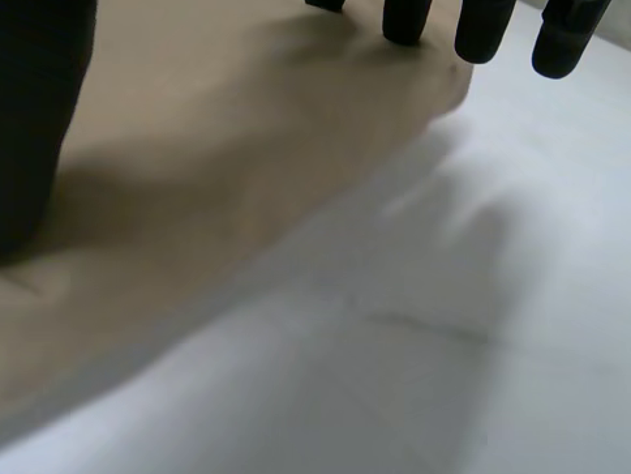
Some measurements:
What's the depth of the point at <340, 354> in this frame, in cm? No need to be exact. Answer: 13 cm or so.
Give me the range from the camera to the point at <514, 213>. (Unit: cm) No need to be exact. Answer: Approximately 21 cm.
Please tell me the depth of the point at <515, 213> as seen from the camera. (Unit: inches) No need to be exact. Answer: The camera is 8 in from the point at <515, 213>.
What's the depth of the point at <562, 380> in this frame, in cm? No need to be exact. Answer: I'd estimate 15 cm.
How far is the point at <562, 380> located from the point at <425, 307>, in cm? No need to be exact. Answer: Close to 4 cm.
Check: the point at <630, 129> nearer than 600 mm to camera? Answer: Yes
